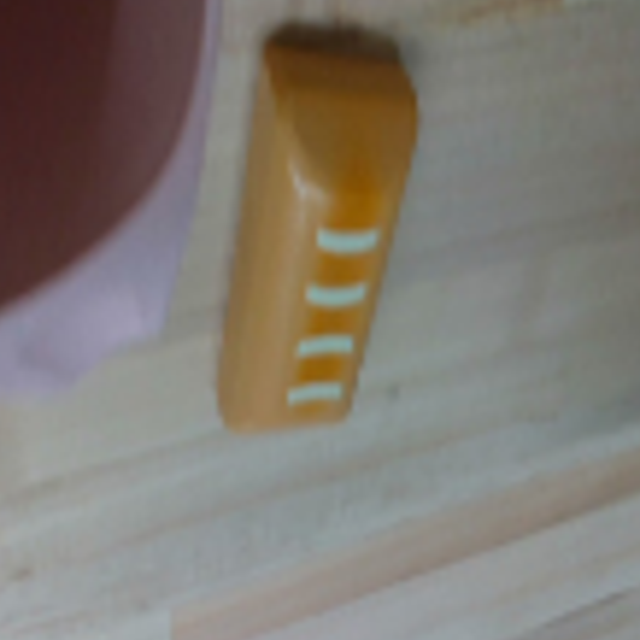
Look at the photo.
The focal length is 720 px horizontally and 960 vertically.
1. Distance of the orange block at (308,231) from the lens? Give it in cm.
20.7 centimetres
2. Quick check: how far is pixel (167,384) from the orange block at (308,231)? Give it in cm.
7.6 centimetres
3. Of the two, pixel (478,366) and pixel (167,384), which is closest to the camera?
Pixel (167,384)
4. which is nearer, pixel (337,290) or pixel (261,578)
Pixel (337,290)
5. How far is pixel (290,449) from where the picture was taken? Give it in cm.
28.9 centimetres
